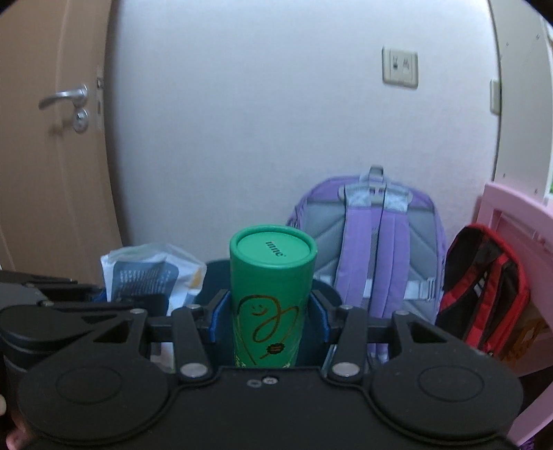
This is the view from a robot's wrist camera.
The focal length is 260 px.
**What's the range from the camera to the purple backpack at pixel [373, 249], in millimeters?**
~462 mm.

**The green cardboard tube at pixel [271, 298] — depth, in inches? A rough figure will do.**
~4 in.

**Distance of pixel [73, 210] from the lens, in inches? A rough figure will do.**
~21 in.

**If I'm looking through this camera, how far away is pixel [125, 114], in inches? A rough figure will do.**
~22 in.

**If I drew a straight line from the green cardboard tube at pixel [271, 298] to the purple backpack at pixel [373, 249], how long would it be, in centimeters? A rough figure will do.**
~40 cm.

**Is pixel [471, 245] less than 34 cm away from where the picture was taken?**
No.

